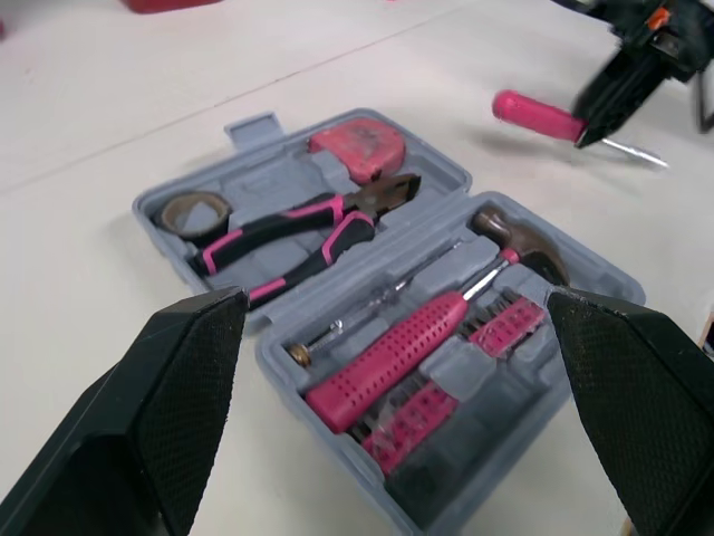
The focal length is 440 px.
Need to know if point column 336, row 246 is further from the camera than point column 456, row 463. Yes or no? Yes.
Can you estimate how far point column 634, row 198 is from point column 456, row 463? I get 10.7 in.
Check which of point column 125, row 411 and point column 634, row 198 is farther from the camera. Point column 634, row 198 is the farther one.
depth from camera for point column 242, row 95 Maybe 15.3 in.
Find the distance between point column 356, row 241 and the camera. About 10.4 in from the camera.
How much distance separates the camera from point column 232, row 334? Depth: 3.6 in.
